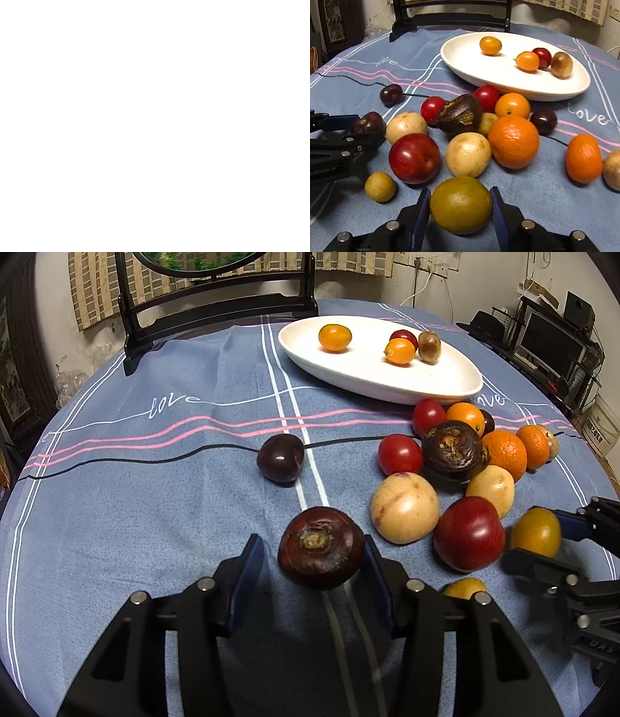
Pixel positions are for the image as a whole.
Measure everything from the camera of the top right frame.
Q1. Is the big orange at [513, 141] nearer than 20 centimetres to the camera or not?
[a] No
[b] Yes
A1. [b] Yes

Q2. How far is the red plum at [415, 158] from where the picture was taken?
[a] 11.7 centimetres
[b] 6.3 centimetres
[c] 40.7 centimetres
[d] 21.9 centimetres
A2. [a] 11.7 centimetres

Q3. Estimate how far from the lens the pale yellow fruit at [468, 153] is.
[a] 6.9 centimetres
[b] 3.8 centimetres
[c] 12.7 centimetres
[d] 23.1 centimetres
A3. [c] 12.7 centimetres

